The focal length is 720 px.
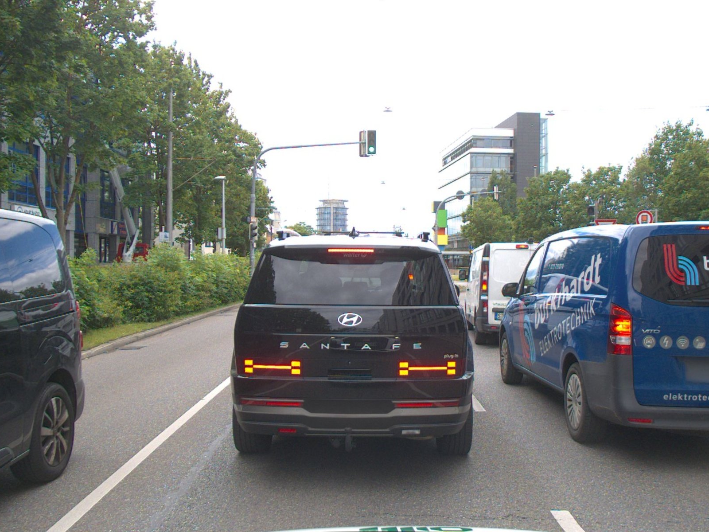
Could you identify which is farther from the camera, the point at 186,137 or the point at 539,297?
the point at 186,137

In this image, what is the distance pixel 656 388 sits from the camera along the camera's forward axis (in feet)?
17.6

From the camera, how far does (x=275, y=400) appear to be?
4.96 m

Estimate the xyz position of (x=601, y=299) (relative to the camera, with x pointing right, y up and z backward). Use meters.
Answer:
(2.05, -0.26, -5.90)

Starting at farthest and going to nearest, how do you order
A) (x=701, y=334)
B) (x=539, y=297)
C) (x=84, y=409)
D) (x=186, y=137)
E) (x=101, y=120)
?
(x=186, y=137), (x=101, y=120), (x=539, y=297), (x=84, y=409), (x=701, y=334)

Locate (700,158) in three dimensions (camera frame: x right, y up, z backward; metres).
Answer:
(22.34, 6.60, -45.44)

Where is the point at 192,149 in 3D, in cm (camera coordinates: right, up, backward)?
(-955, 656, -4240)

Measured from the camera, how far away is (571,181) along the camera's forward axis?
6498 centimetres

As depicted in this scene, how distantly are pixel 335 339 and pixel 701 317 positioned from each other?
9.16ft

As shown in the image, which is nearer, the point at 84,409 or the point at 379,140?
the point at 84,409

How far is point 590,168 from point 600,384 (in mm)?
56515

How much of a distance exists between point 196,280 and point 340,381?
16.0 metres

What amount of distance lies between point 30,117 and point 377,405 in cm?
2501

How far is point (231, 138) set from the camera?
48.8 metres

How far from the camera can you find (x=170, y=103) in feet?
133

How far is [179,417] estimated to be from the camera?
7.30 meters

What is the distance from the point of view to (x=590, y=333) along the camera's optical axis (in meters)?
6.03

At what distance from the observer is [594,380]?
6.06 metres

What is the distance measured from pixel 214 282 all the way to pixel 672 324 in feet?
58.7

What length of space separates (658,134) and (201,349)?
6048cm

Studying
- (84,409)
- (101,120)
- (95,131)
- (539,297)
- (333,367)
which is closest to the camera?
(333,367)

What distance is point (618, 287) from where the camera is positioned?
5.73 metres
